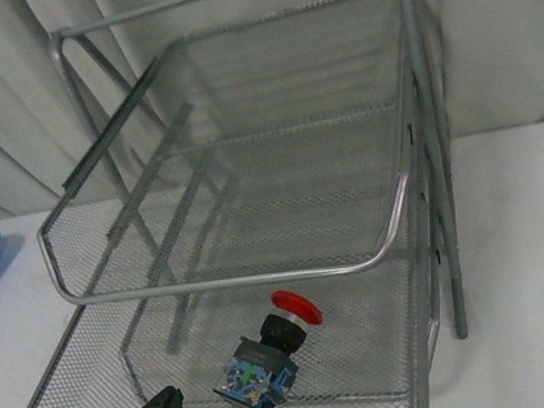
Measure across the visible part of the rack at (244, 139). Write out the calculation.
Physical span ≈ 32.9 cm
Opposite edges: (41, 228), (459, 278)
Span in pixels = √((459 − 41)² + (278 − 228)²) = 421 px
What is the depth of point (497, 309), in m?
0.431
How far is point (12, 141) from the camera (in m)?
0.648
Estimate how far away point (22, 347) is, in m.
0.583
